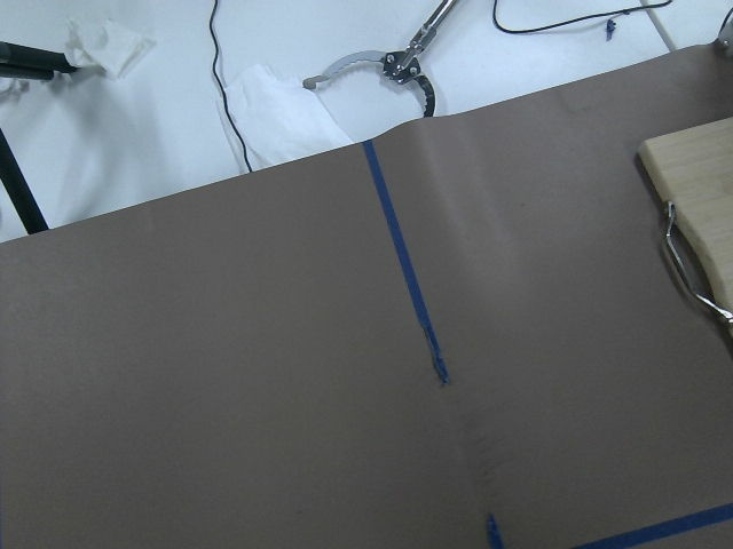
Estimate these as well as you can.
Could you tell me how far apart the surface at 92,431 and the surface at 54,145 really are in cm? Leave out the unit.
40.8

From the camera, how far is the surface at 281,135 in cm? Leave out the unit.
65.0

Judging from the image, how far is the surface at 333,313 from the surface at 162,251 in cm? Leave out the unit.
18.6

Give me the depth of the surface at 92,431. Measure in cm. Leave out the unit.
47.0

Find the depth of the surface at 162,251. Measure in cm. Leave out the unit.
52.3

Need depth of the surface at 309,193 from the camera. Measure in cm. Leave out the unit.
52.5

